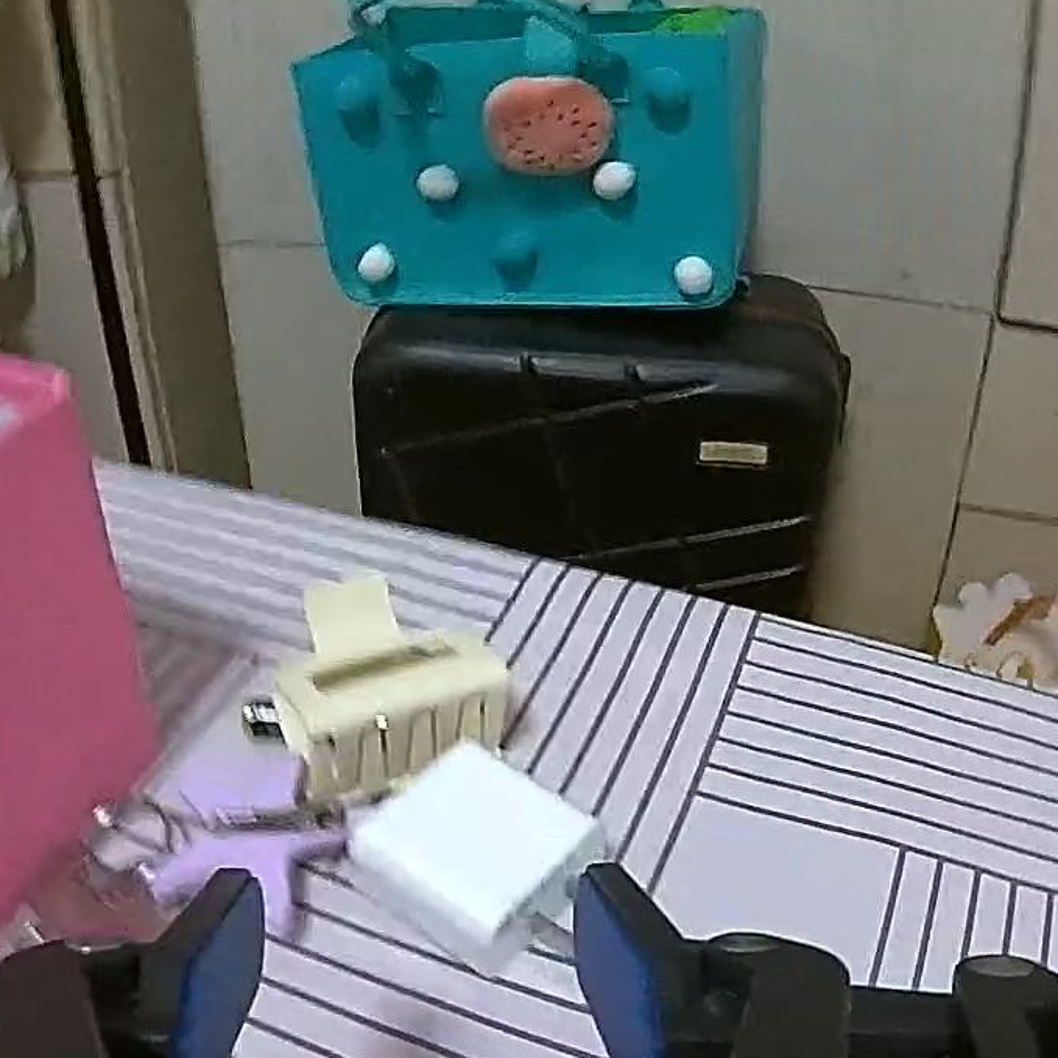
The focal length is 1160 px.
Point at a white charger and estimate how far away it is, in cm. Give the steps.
Position in the image: (476, 853)
Edges: (423, 930), (524, 774)
Span in the image = √((524 − 423)² + (930 − 774)²) = 186 px
Actual span ≈ 4.3 cm
Distance from the camera = focal length × actual span ÷ span in the image = 1160 × 4.3 ÷ 186 = 26.8 cm
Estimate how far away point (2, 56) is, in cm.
112.5
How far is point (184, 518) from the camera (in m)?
0.401
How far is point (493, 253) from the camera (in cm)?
81.1
